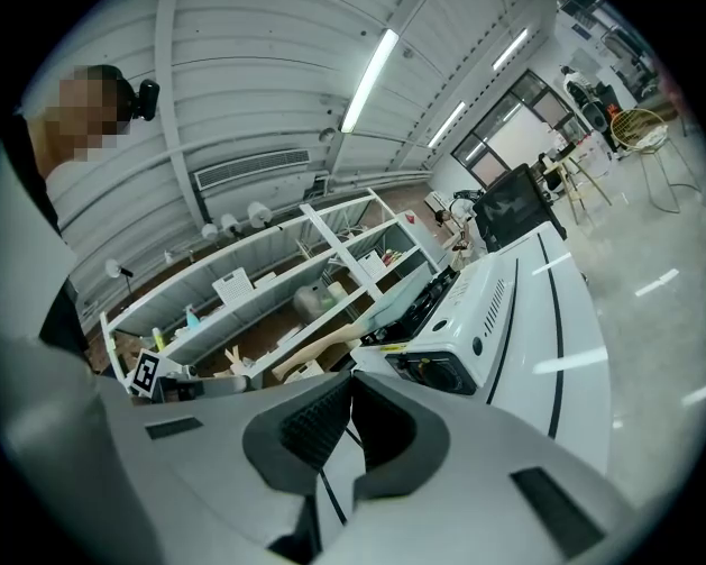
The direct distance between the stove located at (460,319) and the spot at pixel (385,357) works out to 139 mm.
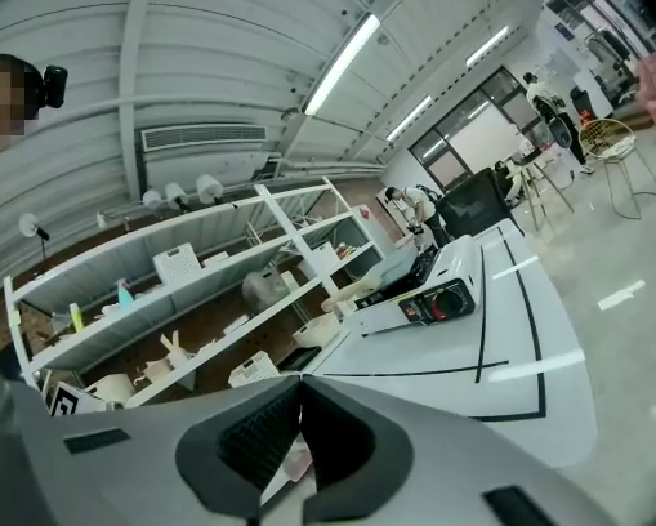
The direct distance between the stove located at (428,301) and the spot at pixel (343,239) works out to 2208 mm.
